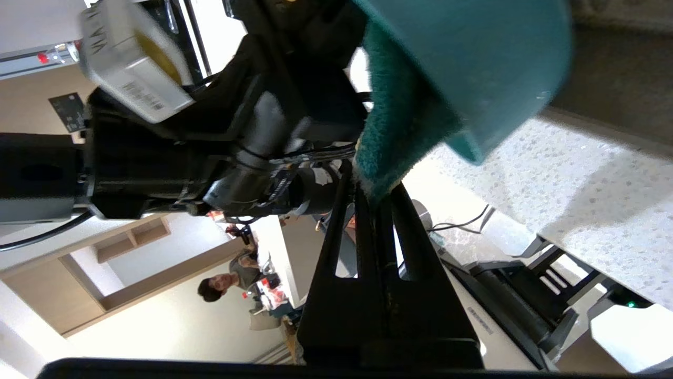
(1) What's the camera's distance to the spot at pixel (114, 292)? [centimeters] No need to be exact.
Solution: Maybe 386 cm.
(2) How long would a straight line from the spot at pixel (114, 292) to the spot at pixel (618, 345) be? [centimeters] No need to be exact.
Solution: It comes to 446 cm.
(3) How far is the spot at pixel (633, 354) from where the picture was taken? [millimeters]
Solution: I'd say 881 mm.
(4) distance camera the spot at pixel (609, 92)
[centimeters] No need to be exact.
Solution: The camera is 22 cm from the spot at pixel (609, 92).
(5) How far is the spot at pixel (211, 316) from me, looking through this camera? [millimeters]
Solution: About 4104 mm from the camera.
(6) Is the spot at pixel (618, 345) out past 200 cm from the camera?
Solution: Nope
